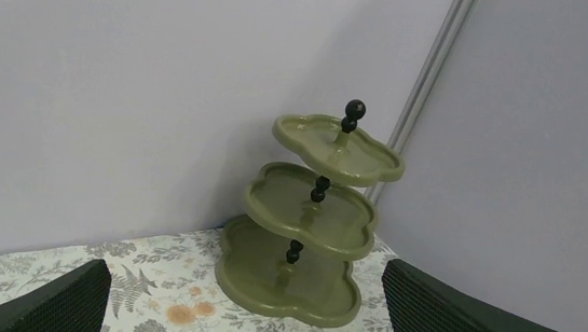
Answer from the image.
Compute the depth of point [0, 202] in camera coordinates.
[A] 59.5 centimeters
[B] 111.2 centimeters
[A] 59.5 centimeters
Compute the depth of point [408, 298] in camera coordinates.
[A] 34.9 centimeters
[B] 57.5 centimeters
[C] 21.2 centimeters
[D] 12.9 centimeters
[D] 12.9 centimeters
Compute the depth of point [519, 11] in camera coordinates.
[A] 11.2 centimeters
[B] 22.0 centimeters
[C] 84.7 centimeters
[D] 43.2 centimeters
[C] 84.7 centimeters
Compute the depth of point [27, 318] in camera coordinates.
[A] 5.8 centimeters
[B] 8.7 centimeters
[B] 8.7 centimeters
